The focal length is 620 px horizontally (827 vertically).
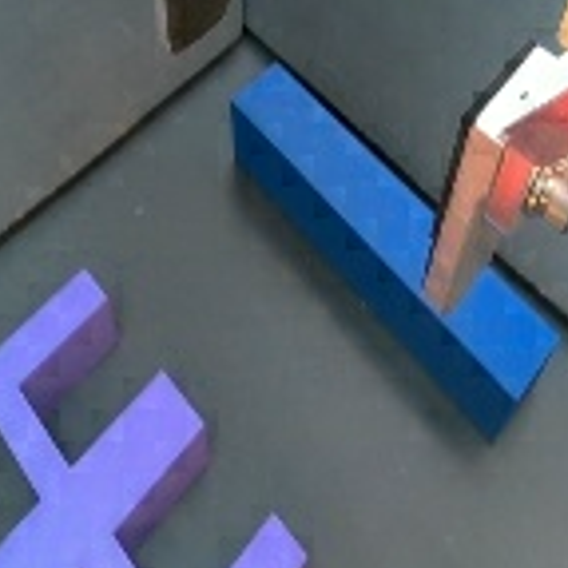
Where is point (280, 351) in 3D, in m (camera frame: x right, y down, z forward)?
(-0.002, 0.027, 0.333)

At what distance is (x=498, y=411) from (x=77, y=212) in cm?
25.0

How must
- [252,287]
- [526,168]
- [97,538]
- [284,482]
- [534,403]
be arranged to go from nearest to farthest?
[526,168]
[97,538]
[284,482]
[534,403]
[252,287]

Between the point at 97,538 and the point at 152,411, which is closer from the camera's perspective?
the point at 97,538

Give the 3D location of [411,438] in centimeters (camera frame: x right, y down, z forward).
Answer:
(6.3, 5.8, 31.3)

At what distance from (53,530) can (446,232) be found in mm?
201

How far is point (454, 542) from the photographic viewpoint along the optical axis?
0.956ft

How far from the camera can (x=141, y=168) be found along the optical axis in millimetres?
388

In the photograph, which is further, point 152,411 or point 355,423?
point 355,423

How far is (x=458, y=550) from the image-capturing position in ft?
0.95

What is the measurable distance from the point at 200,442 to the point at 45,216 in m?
0.16

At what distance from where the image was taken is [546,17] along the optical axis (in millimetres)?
339

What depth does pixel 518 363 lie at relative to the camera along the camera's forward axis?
290 mm

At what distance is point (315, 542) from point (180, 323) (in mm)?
113

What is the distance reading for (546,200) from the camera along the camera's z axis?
11.9 cm

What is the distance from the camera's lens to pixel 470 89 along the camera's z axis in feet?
1.18

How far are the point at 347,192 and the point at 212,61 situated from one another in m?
0.15

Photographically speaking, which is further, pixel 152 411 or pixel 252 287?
pixel 252 287

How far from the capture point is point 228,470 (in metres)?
0.30

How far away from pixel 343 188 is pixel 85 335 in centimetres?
14.5

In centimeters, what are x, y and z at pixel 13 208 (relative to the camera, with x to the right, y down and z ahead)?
(-15.7, -3.3, 35.6)

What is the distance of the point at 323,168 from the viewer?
1.117 feet

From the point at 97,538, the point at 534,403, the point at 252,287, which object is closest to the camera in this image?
the point at 97,538
